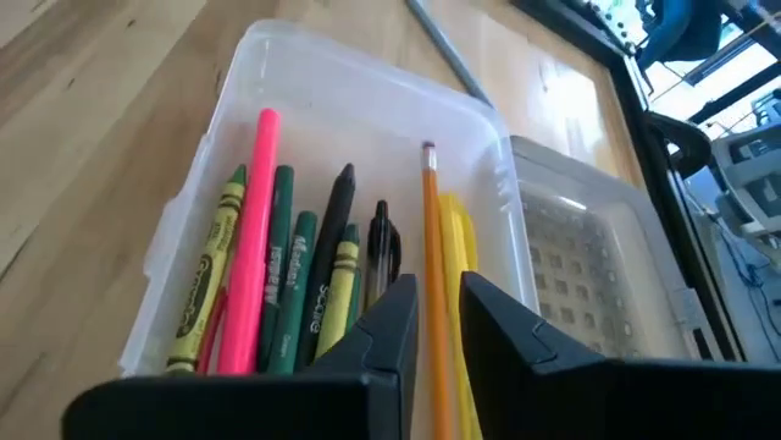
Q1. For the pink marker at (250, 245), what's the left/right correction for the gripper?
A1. The off-center distance of the pink marker at (250, 245) from the gripper centerline is 63 mm left.

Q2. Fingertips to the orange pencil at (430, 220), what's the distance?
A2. Right now, the orange pencil at (430, 220) is 88 mm from the gripper tips.

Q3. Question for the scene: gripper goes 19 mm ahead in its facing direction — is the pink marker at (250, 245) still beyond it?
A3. yes

